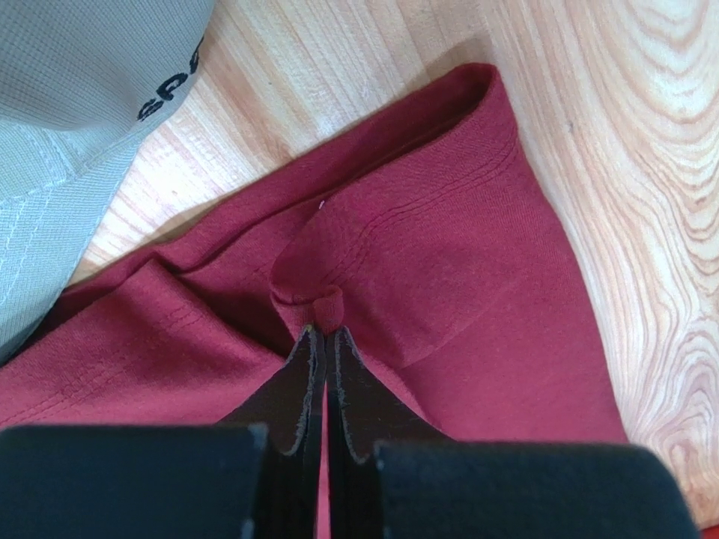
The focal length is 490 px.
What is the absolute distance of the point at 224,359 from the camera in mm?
173

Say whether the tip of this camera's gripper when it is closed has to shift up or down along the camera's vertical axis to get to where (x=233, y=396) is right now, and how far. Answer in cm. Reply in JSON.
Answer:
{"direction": "down", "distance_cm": 2.8}

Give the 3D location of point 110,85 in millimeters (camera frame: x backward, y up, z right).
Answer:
(-86, 34, -46)

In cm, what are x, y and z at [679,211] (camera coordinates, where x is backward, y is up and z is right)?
(-21.1, 2.4, 13.4)

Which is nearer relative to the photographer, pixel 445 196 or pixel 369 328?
pixel 445 196

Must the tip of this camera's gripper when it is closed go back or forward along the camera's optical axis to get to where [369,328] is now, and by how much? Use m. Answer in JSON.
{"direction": "forward", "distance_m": 0.028}

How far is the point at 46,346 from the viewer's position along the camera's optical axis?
0.498 ft

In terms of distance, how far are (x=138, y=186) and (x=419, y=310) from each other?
106mm

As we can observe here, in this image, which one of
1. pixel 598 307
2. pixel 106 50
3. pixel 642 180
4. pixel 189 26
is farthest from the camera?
pixel 598 307

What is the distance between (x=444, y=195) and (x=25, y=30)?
0.119m

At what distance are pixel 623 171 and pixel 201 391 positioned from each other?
7.03 inches

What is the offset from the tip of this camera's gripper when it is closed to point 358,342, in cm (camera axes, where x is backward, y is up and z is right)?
(-2.8, -0.6, 1.0)

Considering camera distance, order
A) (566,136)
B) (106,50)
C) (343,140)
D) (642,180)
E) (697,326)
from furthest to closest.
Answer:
(697,326) → (642,180) → (566,136) → (343,140) → (106,50)

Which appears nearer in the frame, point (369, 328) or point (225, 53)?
point (225, 53)

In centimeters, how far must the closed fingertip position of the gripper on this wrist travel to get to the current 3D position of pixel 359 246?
3.1

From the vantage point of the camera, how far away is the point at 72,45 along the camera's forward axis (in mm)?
69

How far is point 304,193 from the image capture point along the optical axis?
15.8 centimetres

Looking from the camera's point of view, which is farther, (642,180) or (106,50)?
(642,180)

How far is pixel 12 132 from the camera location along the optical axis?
0.100 meters

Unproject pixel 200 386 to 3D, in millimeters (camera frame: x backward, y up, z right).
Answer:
(-175, -43, -59)

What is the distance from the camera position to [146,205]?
5.98 inches

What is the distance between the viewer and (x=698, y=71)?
167 millimetres

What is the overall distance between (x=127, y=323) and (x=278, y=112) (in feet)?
0.288

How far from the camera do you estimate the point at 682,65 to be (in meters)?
0.165

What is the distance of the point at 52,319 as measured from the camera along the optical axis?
166mm

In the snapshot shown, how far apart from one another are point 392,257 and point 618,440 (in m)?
0.274

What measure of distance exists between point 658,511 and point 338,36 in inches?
5.16
